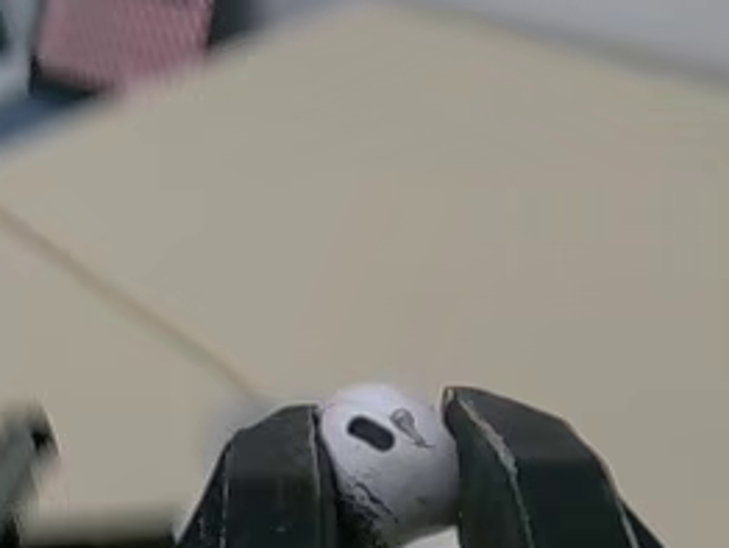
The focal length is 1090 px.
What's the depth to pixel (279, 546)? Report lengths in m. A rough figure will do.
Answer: 0.07 meters
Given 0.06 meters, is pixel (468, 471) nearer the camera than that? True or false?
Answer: false
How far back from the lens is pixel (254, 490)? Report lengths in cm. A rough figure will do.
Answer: 8 centimeters
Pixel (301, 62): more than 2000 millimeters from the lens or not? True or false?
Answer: false
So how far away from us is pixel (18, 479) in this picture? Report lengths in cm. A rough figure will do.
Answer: 26 centimeters
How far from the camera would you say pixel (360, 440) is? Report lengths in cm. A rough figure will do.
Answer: 9 centimeters
